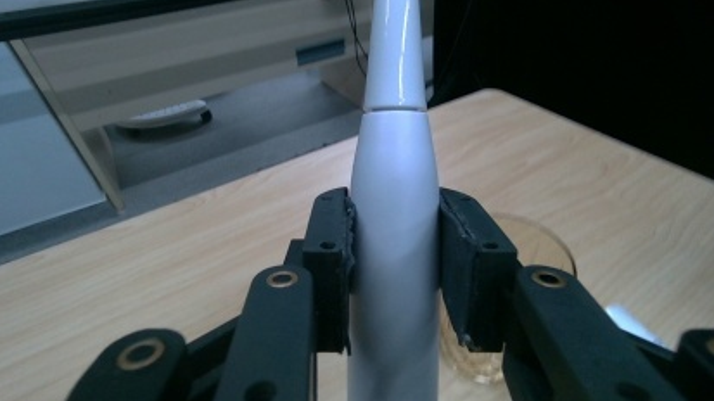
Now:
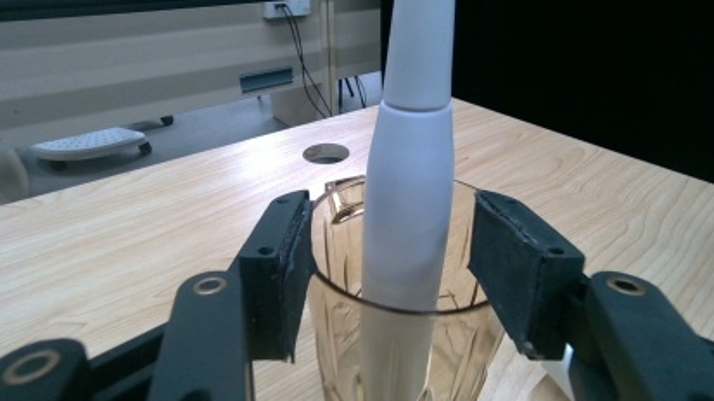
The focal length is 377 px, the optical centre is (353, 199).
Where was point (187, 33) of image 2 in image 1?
[249, 11]
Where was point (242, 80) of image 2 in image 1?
[299, 53]
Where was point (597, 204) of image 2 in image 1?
[632, 210]
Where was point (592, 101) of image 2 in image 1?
[648, 78]
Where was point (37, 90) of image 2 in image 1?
[125, 72]
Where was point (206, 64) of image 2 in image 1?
[266, 39]
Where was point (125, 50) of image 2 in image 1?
[196, 31]
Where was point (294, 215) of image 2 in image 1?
on the gripper
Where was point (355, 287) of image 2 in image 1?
hidden
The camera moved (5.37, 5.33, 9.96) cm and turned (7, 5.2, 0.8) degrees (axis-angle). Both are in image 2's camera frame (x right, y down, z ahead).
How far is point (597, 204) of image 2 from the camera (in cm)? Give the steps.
In image 1: (632, 210)
Lens distortion: small
With the camera's turn undone = (632, 210) rotated by (-7, -5.2, -0.8) degrees = (585, 251)
Shift in y = 251 - 204 = 47 px
Pixels from centre = 251 - 199 = 52 px
Depth = (focal length * move down - pixels from centre * move ahead) / shift = (377 * 5.33 - 52 * 9.96) / 47 = (2009.41 - 517.92) / 47 = 1491.49 / 47 = 31.7 cm
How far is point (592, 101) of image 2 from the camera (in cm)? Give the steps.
In image 1: (648, 78)
Lens distortion: small
With the camera's turn undone = (648, 78) rotated by (-7, -5.2, -0.8) degrees = (587, 129)
Shift in y = 129 - 101 = 28 px
Pixels from centre = 129 - 199 = -70 px
Depth = (focal length * move down - pixels from centre * move ahead) / shift = (377 * 5.33 - (-70) * 9.96) / 28 = (2009.41 - (-697.2)) / 28 = 2706.61 / 28 = 96.7 cm
